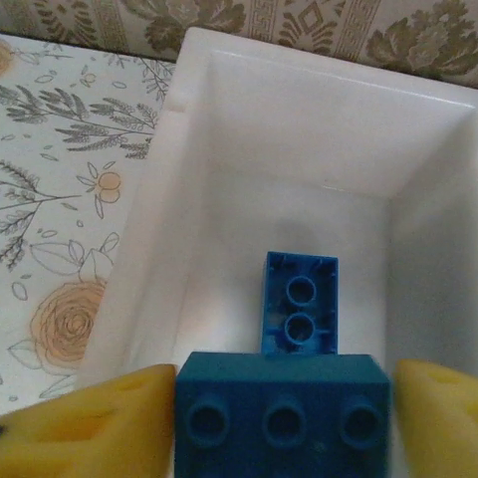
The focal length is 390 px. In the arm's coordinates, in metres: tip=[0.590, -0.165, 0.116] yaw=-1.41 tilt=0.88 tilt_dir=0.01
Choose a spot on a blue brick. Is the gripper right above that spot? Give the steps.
Blue brick: at (281, 397)
Spot straight below the gripper: (286, 381)
Offset right in the image ≈ -0.004 m
Offset up in the image ≈ -0.003 m
Image right, in the arm's axes = (cos(yaw), sin(yaw)) = (cos(-1.41), sin(-1.41)) = (0.160, -0.987)
Image up, in the arm's axes = (-sin(yaw), cos(yaw)) = (0.987, 0.160)
Move = offset right × image right + offset up × image up = -0.004 × (0.160, -0.987) + (-0.003) × (0.987, 0.160) = (-0.004, 0.003) m
Target = tip + move = (0.590, -0.165) + (-0.004, 0.003) = (0.586, -0.162) m
Length of the move = √((-0.004)² + 0.003²) = 0.005 m
Lined up (within 0.02 m)? 0.005 < 0.02, so yes
